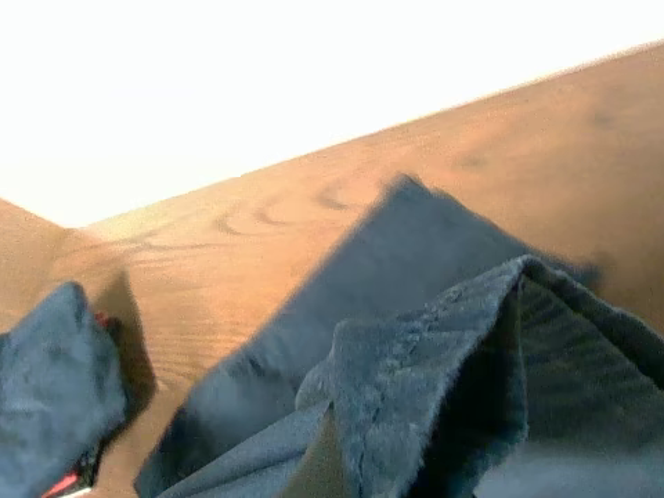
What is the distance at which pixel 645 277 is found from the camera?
336mm

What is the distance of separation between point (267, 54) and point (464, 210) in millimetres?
288

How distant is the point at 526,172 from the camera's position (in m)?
0.441

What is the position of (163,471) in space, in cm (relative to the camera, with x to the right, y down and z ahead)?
(-19.1, 25.5, 53.0)

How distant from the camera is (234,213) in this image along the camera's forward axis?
70.6cm

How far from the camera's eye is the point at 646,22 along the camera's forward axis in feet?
1.283

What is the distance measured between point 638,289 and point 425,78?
12.36 inches

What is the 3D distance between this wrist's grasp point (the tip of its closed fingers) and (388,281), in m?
0.384

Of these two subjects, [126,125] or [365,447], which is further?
[126,125]

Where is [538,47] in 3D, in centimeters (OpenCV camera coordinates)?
(21.1, -20.6, 43.9)

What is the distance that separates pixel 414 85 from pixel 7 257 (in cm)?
89.8

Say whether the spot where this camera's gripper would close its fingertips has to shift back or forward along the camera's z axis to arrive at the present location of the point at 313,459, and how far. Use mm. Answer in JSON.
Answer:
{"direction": "back", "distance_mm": 33}

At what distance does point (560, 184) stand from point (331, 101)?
296mm

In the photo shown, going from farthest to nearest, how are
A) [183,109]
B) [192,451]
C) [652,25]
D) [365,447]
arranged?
[183,109]
[192,451]
[652,25]
[365,447]

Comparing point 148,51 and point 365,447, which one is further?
point 148,51

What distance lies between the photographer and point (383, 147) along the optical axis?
581 millimetres

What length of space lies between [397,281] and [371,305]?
3.7 centimetres

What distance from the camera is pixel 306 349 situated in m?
0.495

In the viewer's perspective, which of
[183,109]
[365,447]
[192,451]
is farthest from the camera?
[183,109]

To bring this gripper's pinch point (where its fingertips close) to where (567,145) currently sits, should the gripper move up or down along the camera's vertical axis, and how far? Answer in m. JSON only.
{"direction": "up", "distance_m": 0.137}

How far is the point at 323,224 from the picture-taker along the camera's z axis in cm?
57.8

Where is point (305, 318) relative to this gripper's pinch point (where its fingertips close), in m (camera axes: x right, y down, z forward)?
(-0.037, 0.045, 0.421)

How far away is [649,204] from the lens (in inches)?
14.09

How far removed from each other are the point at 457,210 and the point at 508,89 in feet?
0.520

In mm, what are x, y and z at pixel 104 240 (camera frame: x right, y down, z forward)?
(-448, -18, 927)

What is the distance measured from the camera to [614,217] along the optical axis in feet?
1.213

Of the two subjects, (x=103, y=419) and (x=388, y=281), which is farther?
(x=103, y=419)
